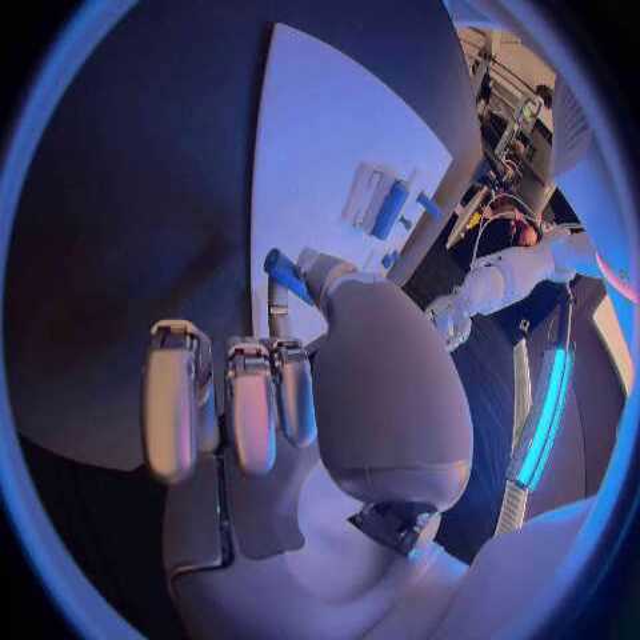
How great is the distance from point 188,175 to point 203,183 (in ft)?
0.034

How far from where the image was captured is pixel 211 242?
4.50 inches

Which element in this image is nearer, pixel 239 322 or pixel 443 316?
pixel 239 322

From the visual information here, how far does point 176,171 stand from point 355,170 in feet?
0.492

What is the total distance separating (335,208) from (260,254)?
85 mm

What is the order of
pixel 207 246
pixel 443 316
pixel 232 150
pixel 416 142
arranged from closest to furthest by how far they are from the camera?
pixel 232 150, pixel 207 246, pixel 416 142, pixel 443 316

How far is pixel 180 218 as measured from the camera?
0.087 m

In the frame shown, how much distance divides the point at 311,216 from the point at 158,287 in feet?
0.459

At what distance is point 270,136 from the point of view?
0.089m

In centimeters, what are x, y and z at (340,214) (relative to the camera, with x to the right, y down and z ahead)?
(2.7, -9.1, 18.3)

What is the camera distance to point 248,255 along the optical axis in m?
0.148

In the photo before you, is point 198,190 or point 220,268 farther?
point 220,268

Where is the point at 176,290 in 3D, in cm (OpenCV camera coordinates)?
(-10.9, -1.8, 11.6)

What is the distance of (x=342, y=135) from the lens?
116 millimetres

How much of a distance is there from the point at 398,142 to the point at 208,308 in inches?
9.55

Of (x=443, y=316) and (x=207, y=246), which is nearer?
(x=207, y=246)

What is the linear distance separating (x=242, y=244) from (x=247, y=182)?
43 millimetres

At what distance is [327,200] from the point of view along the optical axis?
15.8cm

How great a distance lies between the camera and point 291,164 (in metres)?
0.112

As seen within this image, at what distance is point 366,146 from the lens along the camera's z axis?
0.135 m

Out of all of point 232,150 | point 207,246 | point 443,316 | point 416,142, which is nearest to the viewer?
point 232,150

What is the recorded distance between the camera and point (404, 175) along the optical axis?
20.0cm

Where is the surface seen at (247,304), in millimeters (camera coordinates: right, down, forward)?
(-76, -12, 189)
